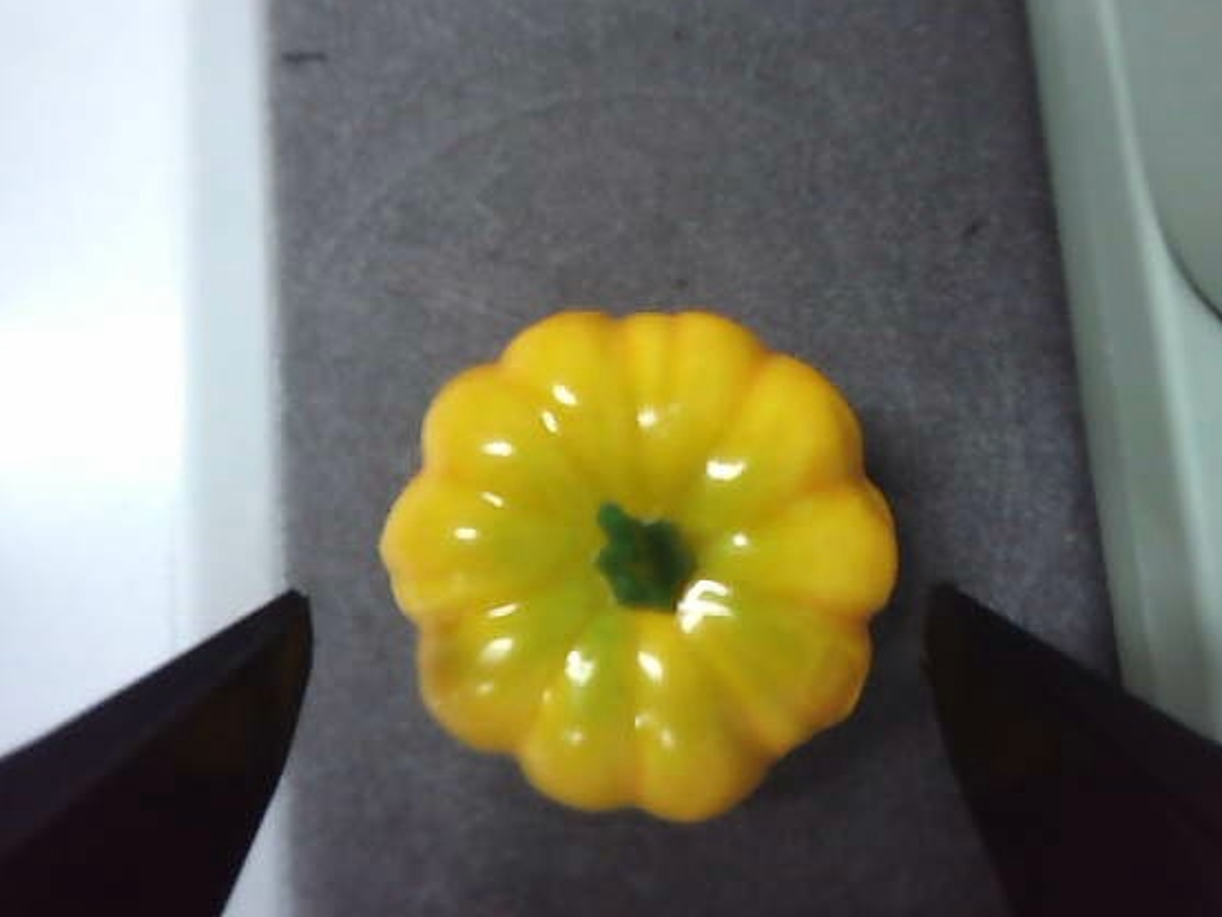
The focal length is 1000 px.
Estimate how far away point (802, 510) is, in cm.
13.6
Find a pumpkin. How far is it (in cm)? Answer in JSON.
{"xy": [643, 559], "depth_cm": 13.2}
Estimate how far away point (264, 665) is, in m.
0.107
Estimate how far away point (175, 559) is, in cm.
19.1
